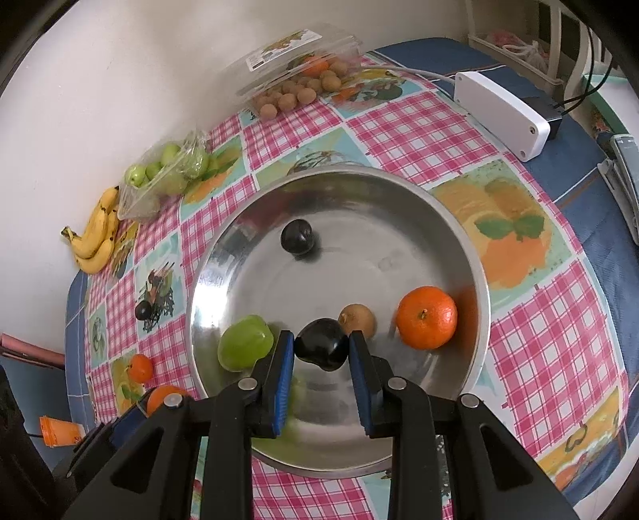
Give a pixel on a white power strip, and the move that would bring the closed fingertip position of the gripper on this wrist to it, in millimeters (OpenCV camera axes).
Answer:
[501, 116], offset (175, -189, 20)

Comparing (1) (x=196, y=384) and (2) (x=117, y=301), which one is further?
(2) (x=117, y=301)

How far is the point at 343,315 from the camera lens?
0.156m

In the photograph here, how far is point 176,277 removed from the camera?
0.852 ft

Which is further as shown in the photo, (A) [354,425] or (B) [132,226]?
(B) [132,226]

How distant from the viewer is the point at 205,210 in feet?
0.895

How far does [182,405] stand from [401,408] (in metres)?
0.070

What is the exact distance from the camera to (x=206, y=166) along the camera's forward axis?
0.977ft

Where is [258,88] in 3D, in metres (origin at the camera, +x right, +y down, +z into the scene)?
(-0.071, -0.219, 0.221)

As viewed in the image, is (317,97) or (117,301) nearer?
(317,97)

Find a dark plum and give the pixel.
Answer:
[321,351]

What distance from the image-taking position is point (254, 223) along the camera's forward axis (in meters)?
0.213

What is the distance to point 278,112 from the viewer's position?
28.7 centimetres

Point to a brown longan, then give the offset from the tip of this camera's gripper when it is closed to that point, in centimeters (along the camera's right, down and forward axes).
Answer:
(357,319), offset (2.3, -0.9, 2.3)

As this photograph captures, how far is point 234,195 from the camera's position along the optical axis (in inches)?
10.25

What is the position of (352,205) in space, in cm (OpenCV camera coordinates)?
(2.8, -5.7, 19.5)

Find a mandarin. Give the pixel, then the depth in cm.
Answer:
(426, 317), 12.7 cm

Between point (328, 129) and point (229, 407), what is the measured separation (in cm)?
27.3

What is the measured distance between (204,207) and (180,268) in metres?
0.081

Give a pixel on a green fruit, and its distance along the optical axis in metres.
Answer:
[245, 347], 0.168 metres

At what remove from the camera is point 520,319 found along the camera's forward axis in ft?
0.425

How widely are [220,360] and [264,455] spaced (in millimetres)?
82
